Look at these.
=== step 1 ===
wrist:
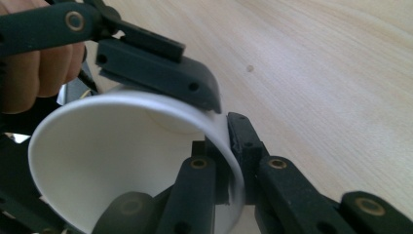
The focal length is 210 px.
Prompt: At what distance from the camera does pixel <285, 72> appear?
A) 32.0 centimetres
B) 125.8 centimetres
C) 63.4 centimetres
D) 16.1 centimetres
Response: D) 16.1 centimetres

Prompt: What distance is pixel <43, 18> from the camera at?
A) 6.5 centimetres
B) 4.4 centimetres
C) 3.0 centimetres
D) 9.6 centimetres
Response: A) 6.5 centimetres

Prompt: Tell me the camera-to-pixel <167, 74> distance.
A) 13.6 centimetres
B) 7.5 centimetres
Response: B) 7.5 centimetres

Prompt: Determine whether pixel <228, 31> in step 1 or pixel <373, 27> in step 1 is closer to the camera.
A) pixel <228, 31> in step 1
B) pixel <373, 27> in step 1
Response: B) pixel <373, 27> in step 1

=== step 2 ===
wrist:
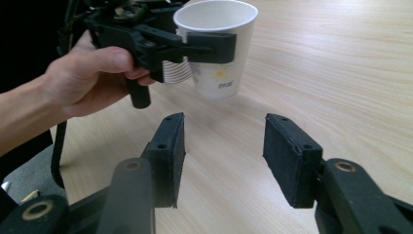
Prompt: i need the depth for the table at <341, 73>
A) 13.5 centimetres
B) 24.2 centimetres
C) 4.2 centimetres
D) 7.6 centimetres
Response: B) 24.2 centimetres

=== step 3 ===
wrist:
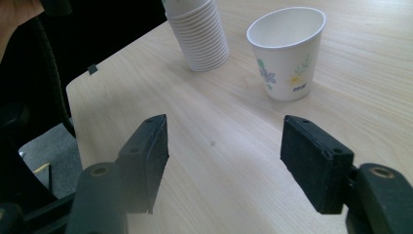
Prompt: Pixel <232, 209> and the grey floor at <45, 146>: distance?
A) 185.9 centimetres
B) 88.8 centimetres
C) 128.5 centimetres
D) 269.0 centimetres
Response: A) 185.9 centimetres

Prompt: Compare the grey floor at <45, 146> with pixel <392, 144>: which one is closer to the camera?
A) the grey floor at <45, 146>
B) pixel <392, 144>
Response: B) pixel <392, 144>

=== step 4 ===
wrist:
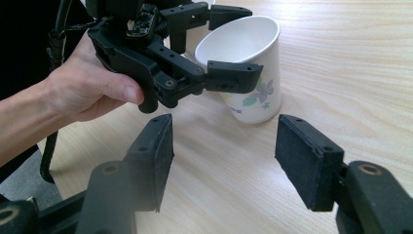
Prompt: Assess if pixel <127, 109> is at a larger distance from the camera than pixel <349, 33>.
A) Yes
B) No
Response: A) Yes

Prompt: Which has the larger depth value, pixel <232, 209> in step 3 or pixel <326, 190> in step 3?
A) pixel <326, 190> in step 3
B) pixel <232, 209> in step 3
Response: B) pixel <232, 209> in step 3

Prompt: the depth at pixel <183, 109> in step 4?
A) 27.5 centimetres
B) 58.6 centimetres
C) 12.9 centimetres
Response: A) 27.5 centimetres

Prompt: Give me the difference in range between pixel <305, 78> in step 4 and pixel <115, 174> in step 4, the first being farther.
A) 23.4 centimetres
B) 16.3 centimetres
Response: B) 16.3 centimetres

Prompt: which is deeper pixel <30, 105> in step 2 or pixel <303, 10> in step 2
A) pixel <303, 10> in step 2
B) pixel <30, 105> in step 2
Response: A) pixel <303, 10> in step 2

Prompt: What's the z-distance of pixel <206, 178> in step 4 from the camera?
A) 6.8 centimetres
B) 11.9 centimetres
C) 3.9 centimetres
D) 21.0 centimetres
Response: D) 21.0 centimetres

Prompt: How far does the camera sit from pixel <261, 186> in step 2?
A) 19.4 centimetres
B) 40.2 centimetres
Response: A) 19.4 centimetres

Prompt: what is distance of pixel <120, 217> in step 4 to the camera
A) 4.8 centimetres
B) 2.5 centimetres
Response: A) 4.8 centimetres

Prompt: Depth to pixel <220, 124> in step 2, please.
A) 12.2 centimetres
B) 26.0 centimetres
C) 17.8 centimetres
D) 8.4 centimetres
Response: B) 26.0 centimetres

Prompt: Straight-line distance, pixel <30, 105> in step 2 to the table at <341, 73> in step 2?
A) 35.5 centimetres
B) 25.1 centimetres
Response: A) 35.5 centimetres

